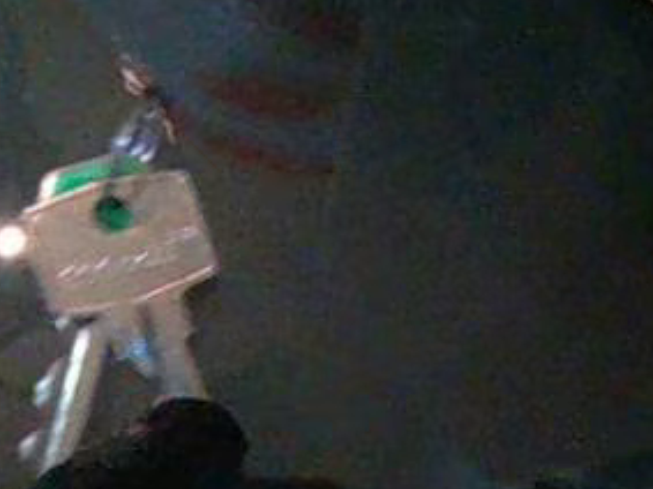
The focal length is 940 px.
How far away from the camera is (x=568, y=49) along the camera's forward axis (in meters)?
0.166

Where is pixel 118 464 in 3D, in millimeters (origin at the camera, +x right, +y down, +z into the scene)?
(-17, 19, 80)

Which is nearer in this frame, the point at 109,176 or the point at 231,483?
the point at 231,483

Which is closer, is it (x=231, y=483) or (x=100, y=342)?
(x=231, y=483)

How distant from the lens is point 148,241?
0.144 m

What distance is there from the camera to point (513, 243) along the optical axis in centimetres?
15.4

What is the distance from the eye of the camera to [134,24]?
0.517 feet

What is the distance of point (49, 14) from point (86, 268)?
1.67 inches

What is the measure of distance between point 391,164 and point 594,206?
3.6cm

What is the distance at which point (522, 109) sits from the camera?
0.530 feet

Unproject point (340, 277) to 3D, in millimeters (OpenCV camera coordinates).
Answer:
(3, 5, 149)

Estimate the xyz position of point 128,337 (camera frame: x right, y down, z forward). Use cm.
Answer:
(-2.8, 1.4, 13.9)

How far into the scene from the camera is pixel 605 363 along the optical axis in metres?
0.152

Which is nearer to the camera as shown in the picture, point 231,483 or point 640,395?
point 231,483

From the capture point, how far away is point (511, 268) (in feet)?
0.503

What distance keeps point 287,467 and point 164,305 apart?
0.030 metres

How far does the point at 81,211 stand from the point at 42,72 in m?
0.025

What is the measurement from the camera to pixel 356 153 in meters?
0.156

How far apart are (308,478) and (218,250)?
1.47 inches

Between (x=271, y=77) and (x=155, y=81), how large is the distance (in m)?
0.018

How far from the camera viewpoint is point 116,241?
0.143 meters
